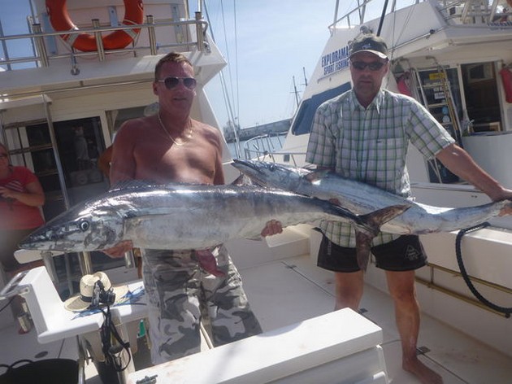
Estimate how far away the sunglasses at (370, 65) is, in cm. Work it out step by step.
Edges: (351, 64), (384, 65)
Real size ≈ 14.9 cm
Apparent size = √((384 - 351)² + (65 - 64)²) = 33 px
Focal length ≈ 410 px
Distance from the camera = focal length · real size / apparent size = 410 · 14.9 / 33 = 185.1 cm
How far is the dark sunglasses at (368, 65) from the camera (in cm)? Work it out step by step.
Edges: (351, 64), (384, 65)
Real size ≈ 14.8 cm
Apparent size = √((384 - 351)² + (65 - 64)²) = 33 px
Distance from the camera = focal length · real size / apparent size = 410 · 14.8 / 33 = 183.9 cm
